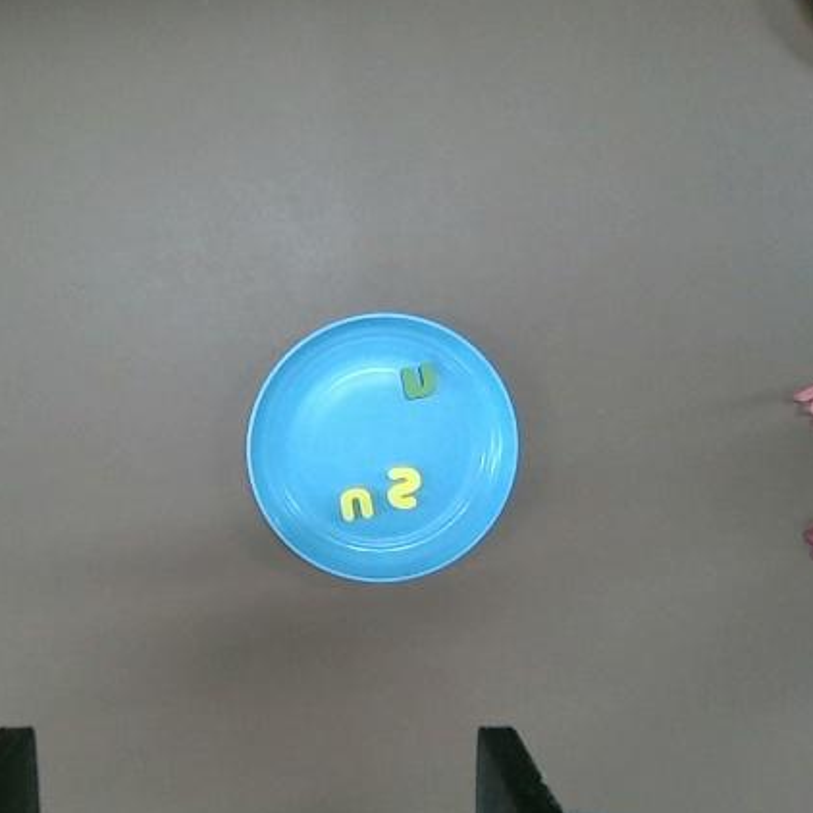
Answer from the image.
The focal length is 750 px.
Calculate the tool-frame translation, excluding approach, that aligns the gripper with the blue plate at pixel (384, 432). It's 2.7 in to the right and 1.9 in up.
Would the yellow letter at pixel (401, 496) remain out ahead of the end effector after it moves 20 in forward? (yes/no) No.
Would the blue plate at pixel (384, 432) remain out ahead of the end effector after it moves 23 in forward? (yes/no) No.
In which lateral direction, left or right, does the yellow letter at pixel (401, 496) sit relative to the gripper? Should be right.
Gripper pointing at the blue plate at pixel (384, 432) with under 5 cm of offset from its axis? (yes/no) No.
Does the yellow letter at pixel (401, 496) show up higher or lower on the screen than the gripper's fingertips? In the picture, the yellow letter at pixel (401, 496) appears higher than the gripper's fingertips.
